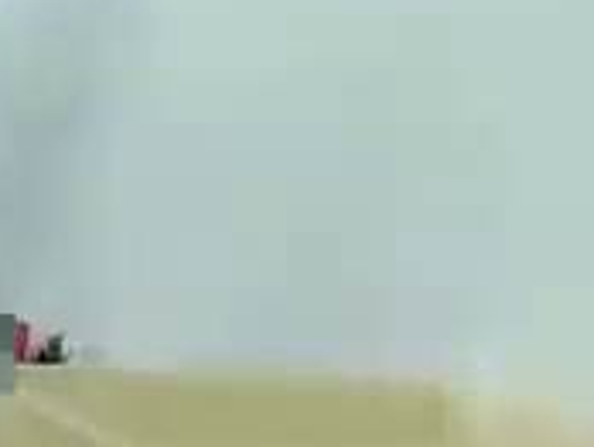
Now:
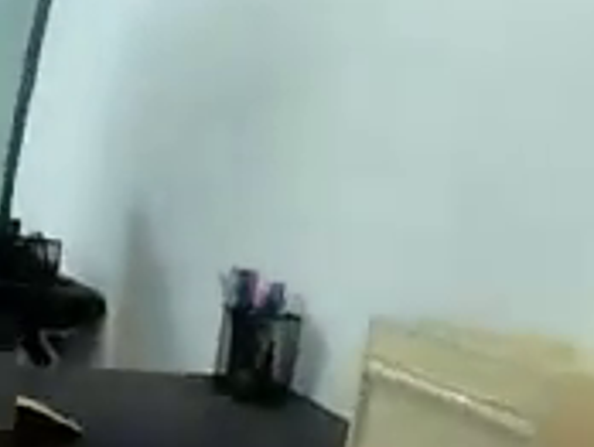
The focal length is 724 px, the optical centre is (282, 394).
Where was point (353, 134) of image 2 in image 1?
[147, 134]
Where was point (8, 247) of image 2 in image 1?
out of view
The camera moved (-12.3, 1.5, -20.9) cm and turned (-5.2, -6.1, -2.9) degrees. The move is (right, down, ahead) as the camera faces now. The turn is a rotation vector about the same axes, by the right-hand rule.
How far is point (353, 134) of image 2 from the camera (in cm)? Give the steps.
In image 1: (147, 134)
Lens distortion: too large to triangulate
Estimated depth: about 78.2 cm
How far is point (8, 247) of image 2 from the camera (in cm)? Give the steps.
In image 1: out of view, so can't triangulate
Estimated depth: about 141.9 cm
